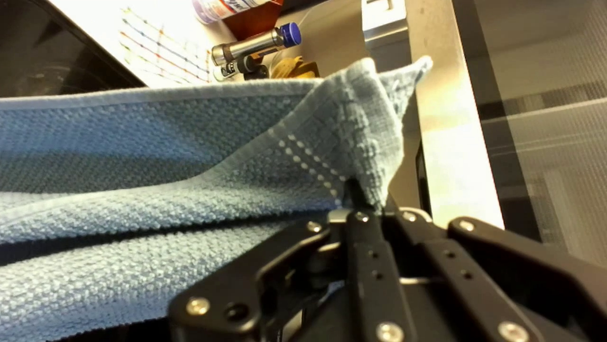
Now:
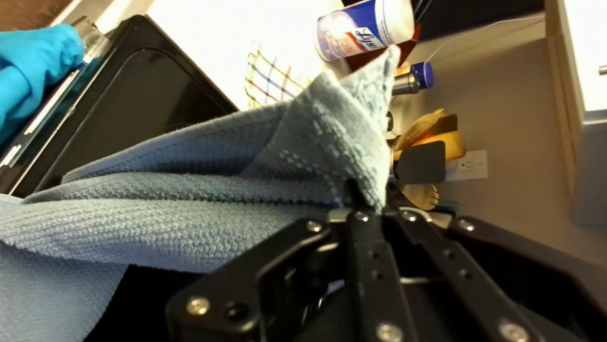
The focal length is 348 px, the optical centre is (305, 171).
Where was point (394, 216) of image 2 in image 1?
on the gripper
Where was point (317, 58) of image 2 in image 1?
[197, 21]
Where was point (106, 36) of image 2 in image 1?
out of view
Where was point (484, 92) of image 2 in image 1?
[339, 46]
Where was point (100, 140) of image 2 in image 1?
out of view
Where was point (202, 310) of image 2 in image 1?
on the gripper
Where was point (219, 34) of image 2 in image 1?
out of view
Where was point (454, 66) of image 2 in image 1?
[317, 27]
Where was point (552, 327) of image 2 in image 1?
on the gripper
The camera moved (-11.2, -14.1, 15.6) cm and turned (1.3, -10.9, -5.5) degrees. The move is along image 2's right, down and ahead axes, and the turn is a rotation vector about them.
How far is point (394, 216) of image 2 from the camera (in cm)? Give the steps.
Same point in image 1: it moves with the camera, so can't triangulate
Depth by eye ≈ 13.2 cm
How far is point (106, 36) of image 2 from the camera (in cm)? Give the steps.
Same point in image 1: out of view, so can't triangulate
Depth by eye ≈ 48.7 cm
